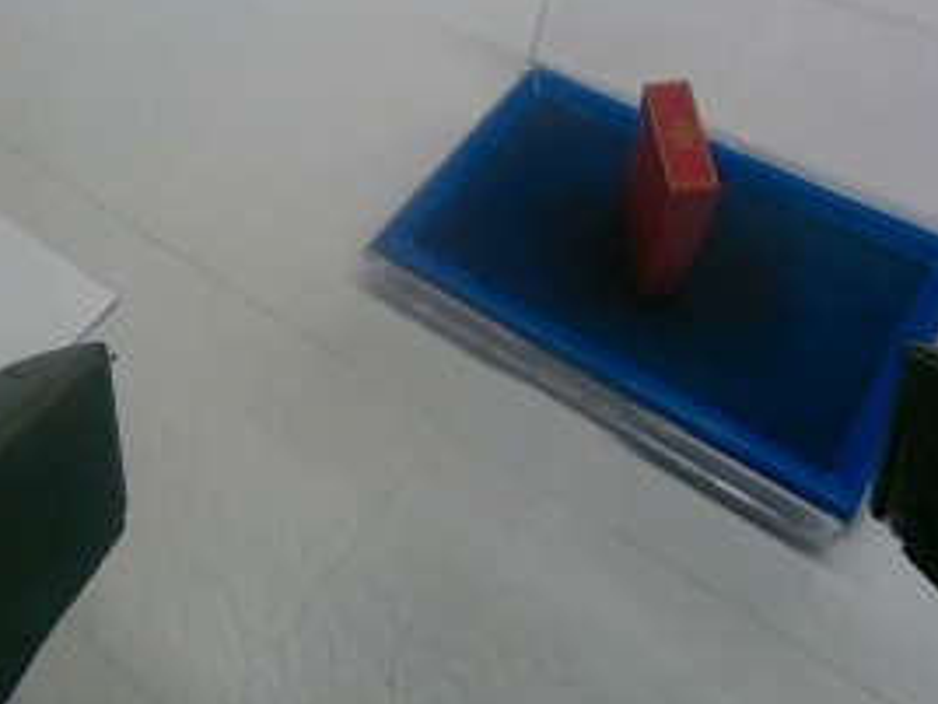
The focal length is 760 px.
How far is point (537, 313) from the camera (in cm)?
19.3
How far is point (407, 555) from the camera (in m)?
0.18
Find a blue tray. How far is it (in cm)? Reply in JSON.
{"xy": [757, 359], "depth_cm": 18.2}
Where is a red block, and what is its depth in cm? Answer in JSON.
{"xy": [670, 190], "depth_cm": 15.7}
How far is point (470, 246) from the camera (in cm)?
20.6
